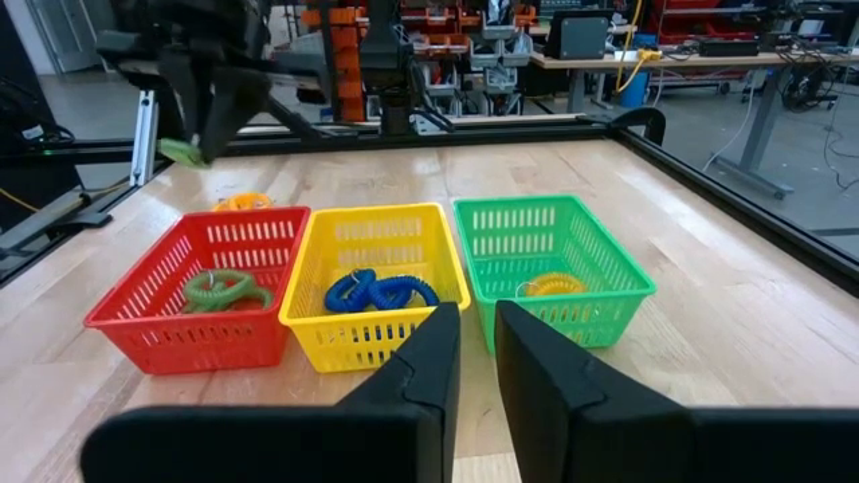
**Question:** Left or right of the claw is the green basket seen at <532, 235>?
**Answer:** right

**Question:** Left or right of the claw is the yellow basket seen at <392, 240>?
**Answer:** left

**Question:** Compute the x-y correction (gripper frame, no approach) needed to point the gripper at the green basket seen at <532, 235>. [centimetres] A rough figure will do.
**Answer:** 8 right and 7 down

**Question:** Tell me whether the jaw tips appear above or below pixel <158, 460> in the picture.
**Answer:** Above

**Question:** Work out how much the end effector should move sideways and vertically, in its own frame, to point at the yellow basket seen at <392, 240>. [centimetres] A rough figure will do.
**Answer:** 5 left and 7 down

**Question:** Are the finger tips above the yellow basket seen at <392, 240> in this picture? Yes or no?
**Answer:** No

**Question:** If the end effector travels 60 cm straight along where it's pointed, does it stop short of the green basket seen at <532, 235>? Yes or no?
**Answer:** No

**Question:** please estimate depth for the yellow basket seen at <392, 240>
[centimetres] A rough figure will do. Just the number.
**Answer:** 38

